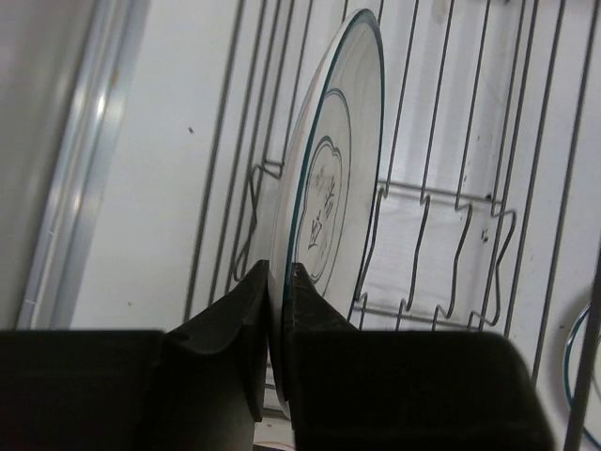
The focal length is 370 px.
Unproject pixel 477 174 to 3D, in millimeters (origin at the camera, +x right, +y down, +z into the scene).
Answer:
(167, -50, 333)

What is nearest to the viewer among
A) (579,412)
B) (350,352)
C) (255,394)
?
(350,352)

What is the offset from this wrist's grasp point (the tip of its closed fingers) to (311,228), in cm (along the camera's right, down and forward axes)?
(1.4, -1.7, 2.0)

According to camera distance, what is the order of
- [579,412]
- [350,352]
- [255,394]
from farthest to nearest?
1. [579,412]
2. [255,394]
3. [350,352]

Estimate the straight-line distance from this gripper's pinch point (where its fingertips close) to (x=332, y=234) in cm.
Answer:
6.3

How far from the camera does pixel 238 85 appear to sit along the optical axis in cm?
33.5

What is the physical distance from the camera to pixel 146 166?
1.100 ft

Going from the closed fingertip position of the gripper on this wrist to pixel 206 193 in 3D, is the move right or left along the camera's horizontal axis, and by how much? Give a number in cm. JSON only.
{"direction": "left", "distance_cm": 7.4}

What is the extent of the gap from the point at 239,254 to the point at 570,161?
0.314 meters

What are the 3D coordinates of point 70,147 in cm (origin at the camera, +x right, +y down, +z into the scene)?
(-21.3, -7.9, 35.0)

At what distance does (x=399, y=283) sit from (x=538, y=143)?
0.595ft

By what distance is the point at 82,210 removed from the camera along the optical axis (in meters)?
0.343

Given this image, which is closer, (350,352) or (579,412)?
(350,352)

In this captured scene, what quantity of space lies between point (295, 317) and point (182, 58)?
1.051ft

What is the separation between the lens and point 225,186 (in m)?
0.335

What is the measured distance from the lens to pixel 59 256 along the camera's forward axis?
1.119 ft

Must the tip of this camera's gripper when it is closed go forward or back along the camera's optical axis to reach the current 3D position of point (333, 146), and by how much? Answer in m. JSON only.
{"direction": "forward", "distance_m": 0.026}

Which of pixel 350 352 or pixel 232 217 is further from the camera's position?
pixel 232 217

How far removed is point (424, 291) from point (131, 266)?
0.268 metres

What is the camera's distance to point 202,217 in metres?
0.335

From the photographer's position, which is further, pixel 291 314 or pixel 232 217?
pixel 232 217

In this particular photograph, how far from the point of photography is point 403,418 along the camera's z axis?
0.029m

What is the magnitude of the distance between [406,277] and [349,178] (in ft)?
0.524

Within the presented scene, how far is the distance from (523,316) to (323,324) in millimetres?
329

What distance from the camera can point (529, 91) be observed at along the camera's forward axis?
0.334 meters

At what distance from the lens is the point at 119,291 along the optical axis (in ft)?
1.100

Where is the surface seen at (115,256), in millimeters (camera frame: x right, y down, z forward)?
(-163, 25, 335)
